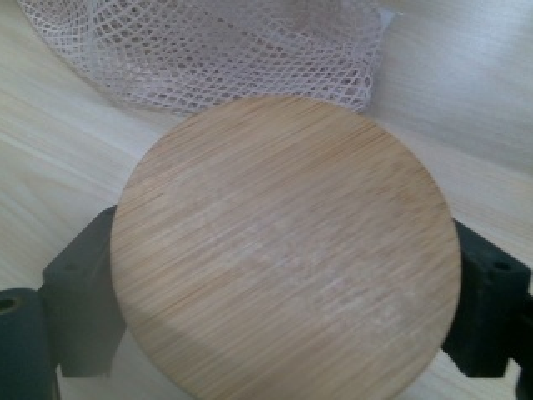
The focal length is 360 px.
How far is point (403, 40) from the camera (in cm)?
21.8
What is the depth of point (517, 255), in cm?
15.7
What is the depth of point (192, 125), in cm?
7.0
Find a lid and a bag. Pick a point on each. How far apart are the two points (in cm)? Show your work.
Lid: at (283, 250), depth ≈ 6.1 cm
Bag: at (215, 50), depth ≈ 20.9 cm
Gap across the image ≈ 9.7 cm
Depth gap = 20.9 − 6.1 = 14.8 cm
Total distance = √(gap across the image² + depth gap²) = √(9.7² + 14.8²) = 17.7 cm
